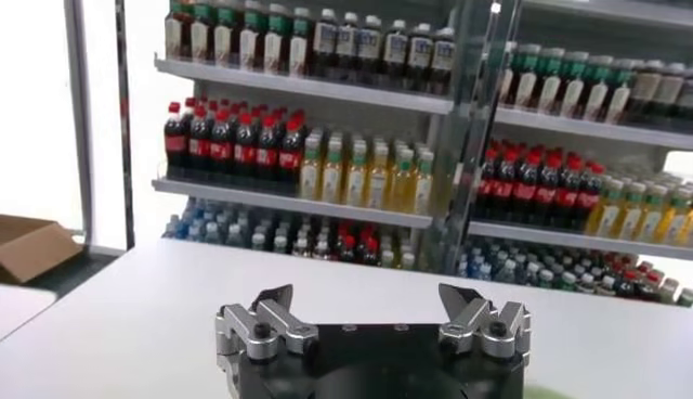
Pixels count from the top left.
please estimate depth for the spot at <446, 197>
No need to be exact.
106 cm
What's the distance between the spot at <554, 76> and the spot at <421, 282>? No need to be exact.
87 cm
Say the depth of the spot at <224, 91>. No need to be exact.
139 cm
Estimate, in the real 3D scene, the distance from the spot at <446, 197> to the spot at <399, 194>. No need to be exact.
16 cm
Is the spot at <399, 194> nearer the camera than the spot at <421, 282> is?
No
